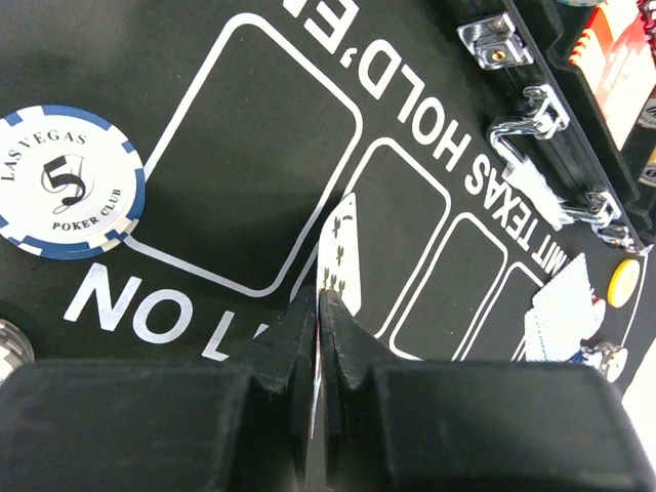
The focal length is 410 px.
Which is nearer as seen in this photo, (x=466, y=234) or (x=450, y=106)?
(x=450, y=106)

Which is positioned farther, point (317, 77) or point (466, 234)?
point (466, 234)

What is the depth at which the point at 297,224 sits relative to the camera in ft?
0.576

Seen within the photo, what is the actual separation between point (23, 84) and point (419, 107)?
0.512ft

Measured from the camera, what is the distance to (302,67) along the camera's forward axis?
157 mm

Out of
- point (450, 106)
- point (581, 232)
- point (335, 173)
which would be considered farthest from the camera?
point (581, 232)

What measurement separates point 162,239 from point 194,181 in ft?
0.078

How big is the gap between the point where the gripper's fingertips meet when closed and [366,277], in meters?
0.063

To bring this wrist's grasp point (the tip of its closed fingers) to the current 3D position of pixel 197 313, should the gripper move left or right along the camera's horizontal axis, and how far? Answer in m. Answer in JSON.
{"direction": "left", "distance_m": 0.049}

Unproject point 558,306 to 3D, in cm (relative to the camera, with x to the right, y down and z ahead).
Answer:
(19.2, 5.2, 33.1)

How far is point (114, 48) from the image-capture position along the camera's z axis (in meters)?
0.122

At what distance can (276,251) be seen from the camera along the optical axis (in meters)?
0.173

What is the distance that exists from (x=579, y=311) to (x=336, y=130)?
300mm

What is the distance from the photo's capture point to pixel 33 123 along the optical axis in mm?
101

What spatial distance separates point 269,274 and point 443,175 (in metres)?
0.109

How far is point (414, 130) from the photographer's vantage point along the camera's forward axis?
0.197 metres

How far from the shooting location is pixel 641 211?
0.876ft

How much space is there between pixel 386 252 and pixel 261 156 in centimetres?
8.6

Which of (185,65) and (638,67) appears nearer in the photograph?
(185,65)

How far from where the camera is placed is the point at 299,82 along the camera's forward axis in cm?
15.8

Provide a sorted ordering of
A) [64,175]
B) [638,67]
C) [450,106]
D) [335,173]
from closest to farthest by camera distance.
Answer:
[64,175]
[335,173]
[450,106]
[638,67]

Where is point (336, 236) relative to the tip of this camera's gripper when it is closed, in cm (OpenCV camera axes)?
(0.8, -2.2, 2.3)

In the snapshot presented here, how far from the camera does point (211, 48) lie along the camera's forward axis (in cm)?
13.7

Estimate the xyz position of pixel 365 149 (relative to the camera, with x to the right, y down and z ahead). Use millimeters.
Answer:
(18, -44, 184)

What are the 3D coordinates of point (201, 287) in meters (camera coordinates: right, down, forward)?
(-0.049, 0.017, 0.159)

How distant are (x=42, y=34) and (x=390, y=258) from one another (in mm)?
165

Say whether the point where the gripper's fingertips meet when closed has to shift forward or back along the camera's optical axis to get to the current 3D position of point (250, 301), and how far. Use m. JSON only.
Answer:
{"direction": "forward", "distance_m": 0.024}
